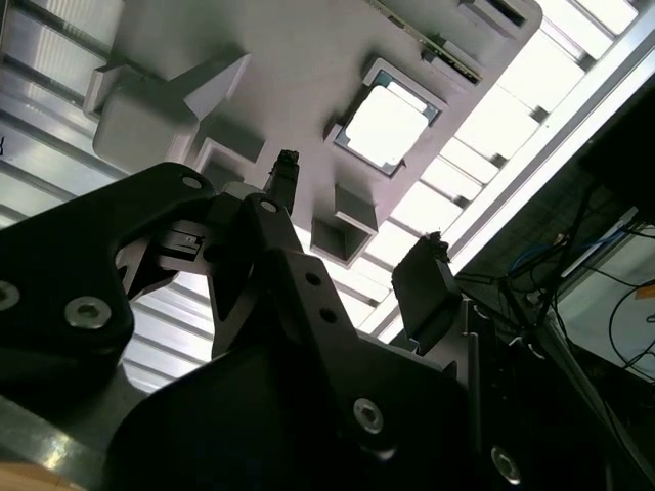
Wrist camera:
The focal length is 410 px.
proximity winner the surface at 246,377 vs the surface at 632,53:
the surface at 246,377
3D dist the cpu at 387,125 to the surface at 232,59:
10.2 cm
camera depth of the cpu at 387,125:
26.1 cm
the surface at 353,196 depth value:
30.2 cm
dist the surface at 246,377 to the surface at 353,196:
24.4 cm
